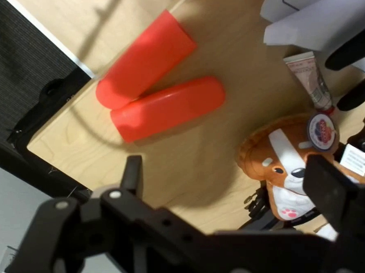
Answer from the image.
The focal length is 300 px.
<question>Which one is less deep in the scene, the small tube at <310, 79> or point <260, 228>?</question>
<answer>the small tube at <310, 79></answer>
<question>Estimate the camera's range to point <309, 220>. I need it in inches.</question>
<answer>~16.0 in</answer>
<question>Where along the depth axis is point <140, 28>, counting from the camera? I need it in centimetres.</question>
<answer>~34.2 cm</answer>
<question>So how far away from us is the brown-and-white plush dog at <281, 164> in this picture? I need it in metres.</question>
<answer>~0.306 m</answer>
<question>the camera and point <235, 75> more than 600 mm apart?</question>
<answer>nope</answer>
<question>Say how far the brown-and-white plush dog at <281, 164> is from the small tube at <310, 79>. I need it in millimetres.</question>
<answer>~88 mm</answer>
